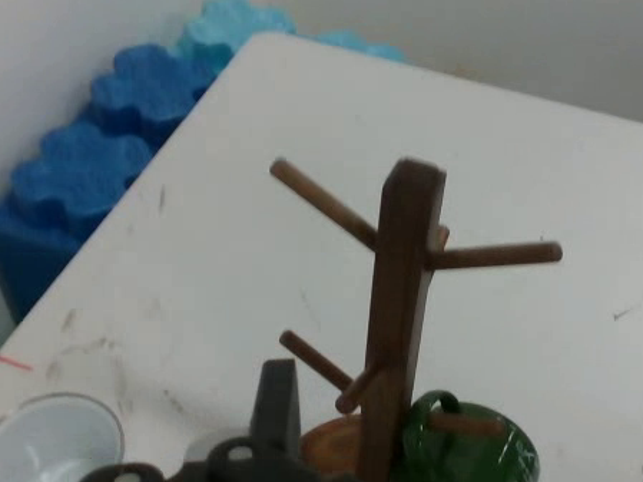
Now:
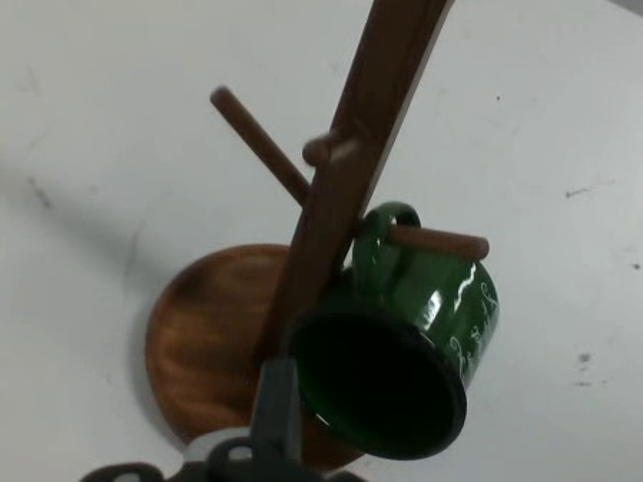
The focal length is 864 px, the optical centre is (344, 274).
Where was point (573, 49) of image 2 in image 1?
[608, 174]
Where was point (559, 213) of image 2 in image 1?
[609, 334]
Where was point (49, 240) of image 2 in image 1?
[183, 439]
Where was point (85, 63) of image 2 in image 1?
[194, 282]
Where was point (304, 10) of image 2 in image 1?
[364, 194]
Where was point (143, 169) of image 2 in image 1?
[249, 364]
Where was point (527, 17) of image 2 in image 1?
[562, 153]
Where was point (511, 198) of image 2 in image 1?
[564, 329]
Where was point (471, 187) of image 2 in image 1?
[526, 325]
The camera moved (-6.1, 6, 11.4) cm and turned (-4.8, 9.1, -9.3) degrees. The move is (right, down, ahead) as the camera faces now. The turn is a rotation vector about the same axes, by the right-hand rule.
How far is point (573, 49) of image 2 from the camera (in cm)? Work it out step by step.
Same point in image 1: (608, 174)
Lens distortion: small
Corrected for the turn = (608, 174) rotated by (4.8, -9.1, 9.3) degrees = (484, 137)
Shift in x = 484 - 573 = -89 px
Pixels from centre = 484 - 344 = 140 px
Depth = (focal length · move right - pixels from centre · move ahead) / shift = (864 · (-6.1) - 140 · 11.4) / (-89) = (-5270.4 - 1596) / (-89) = -6866.4 / (-89) = 77.2 cm
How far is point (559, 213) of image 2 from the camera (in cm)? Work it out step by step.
Same point in image 1: (609, 334)
Lens distortion: small
Corrected for the turn = (609, 334) rotated by (4.8, -9.1, 9.3) degrees = (458, 290)
Shift in x = 458 - 559 = -101 px
Pixels from centre = 458 - 344 = 114 px
Depth = (focal length · move right - pixels from centre · move ahead) / shift = (864 · (-6.1) - 114 · 11.4) / (-101) = (-5270.4 - 1299.6) / (-101) = -6570 / (-101) = 65.0 cm
